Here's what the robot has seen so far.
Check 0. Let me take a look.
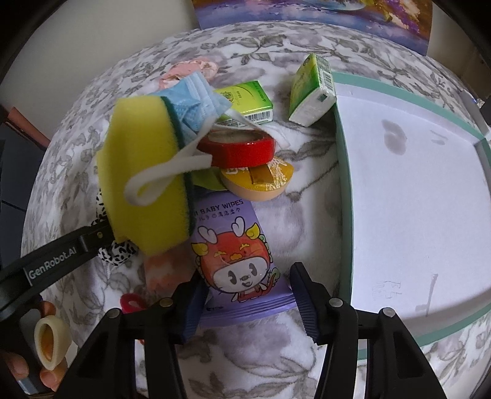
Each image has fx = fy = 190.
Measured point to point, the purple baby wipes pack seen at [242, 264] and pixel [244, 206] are four centimetres apart.
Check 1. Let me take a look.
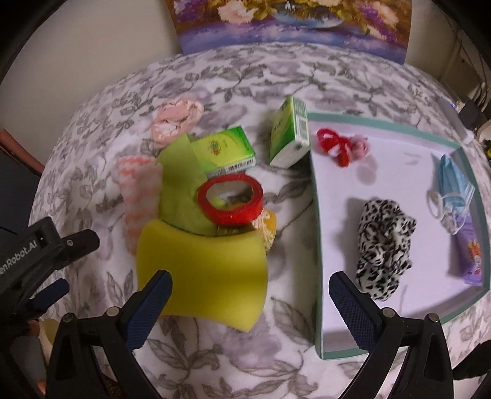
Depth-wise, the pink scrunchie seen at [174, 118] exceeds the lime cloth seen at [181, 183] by three centimetres.
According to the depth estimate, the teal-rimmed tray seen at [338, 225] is sixteen centimetres from the camera.
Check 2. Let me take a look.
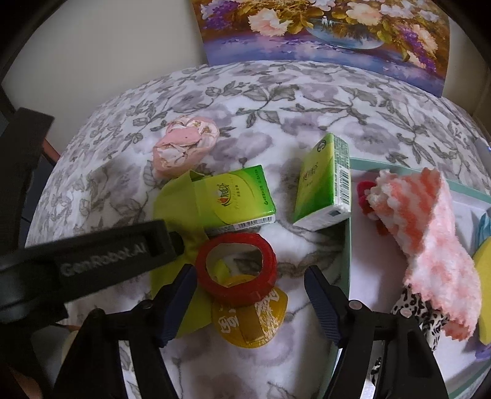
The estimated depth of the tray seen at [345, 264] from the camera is eleven centimetres.
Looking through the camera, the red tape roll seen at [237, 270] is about fourteen centimetres away.
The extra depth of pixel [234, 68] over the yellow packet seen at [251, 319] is nineteen centimetres.
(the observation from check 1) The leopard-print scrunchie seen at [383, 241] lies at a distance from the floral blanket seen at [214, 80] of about thirty-one centimetres.
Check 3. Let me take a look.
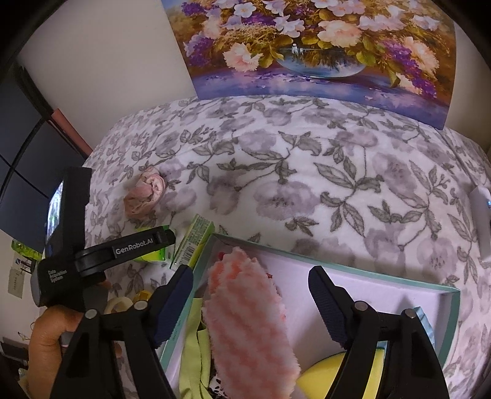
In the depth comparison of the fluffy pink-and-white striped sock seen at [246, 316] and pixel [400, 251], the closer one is the fluffy pink-and-white striped sock seen at [246, 316].
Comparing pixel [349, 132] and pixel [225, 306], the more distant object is pixel [349, 132].
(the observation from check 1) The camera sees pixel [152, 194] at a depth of sixteen centimetres.
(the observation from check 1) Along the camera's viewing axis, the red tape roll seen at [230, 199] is eighteen centimetres out.
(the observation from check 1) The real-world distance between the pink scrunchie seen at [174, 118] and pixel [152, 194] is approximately eleven centimetres.
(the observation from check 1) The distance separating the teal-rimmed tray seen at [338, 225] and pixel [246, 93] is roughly twenty-two centimetres.
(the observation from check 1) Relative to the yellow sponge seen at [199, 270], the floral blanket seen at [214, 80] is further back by twelve centimetres.
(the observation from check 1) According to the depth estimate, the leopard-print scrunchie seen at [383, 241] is twelve centimetres from the camera.
